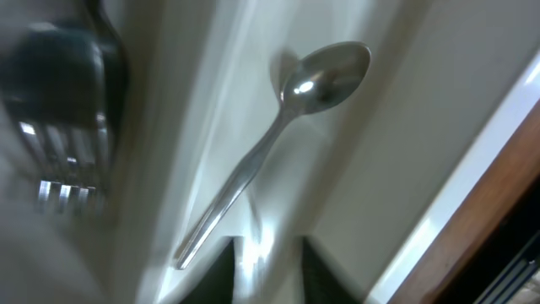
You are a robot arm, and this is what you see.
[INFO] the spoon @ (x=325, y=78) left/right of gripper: Right.
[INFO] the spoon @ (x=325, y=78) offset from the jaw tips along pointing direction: 4.8 cm.
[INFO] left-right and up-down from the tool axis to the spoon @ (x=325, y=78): Right 2.4 cm, then up 4.9 cm.
